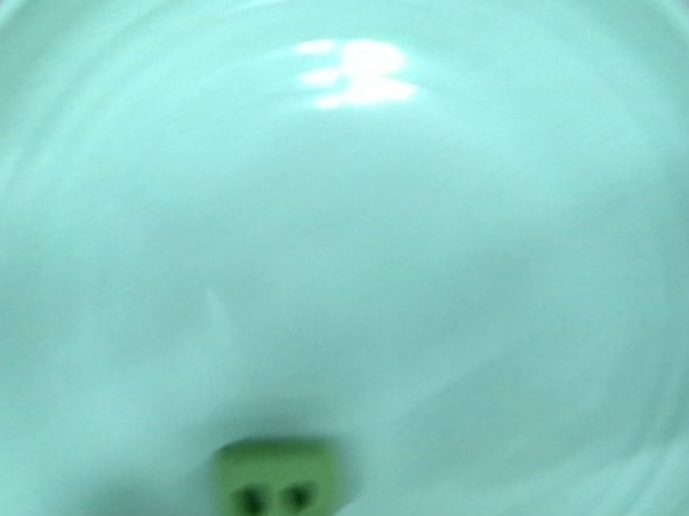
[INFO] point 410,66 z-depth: 181 mm
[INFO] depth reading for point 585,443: 195 mm
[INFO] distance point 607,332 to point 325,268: 70 mm
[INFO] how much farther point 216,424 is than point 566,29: 26 mm
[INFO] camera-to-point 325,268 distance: 191 mm
